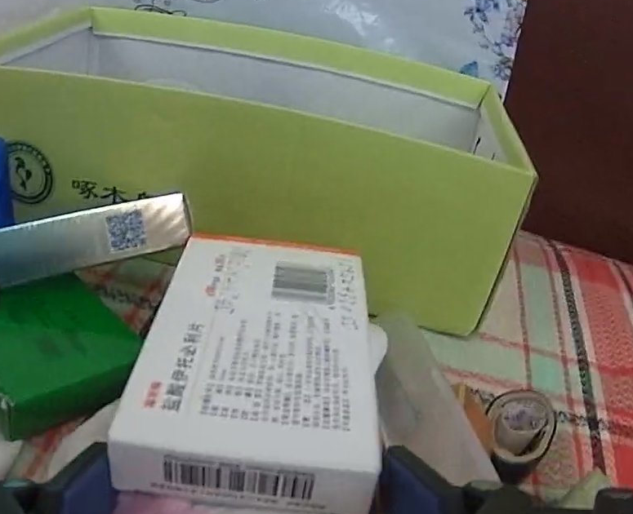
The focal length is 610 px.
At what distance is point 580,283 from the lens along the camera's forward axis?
1.167ft

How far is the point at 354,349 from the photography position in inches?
6.03

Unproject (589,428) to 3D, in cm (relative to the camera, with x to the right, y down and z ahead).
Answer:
(12.8, 7.6, 25.3)

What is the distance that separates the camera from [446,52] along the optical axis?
0.372 metres

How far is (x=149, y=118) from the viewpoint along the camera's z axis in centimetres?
25.0

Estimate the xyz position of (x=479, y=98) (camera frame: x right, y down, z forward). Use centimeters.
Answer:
(10.6, -10.3, 37.6)

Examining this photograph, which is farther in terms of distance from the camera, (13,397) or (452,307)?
(452,307)

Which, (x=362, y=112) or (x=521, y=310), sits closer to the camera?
(x=521, y=310)

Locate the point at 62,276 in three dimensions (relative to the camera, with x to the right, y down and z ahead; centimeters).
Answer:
(-10.1, 0.7, 22.8)

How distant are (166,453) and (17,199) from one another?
0.214 metres

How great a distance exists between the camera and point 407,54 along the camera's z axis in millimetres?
376

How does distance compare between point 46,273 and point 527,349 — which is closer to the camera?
point 46,273

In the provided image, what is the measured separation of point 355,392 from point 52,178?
203mm

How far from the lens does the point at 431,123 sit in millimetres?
388

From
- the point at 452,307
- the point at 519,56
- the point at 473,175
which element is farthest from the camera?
the point at 519,56

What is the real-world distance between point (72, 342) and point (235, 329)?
3.24 inches

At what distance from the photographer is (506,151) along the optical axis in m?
0.284

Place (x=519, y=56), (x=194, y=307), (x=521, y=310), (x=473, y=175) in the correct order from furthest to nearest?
(x=519, y=56) → (x=521, y=310) → (x=473, y=175) → (x=194, y=307)

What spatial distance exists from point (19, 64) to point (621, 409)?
374 mm

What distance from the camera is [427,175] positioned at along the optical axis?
0.245 m

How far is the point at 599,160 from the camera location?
0.391 m

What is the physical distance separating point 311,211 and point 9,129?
0.150 meters

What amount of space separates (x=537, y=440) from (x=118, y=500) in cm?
16.5
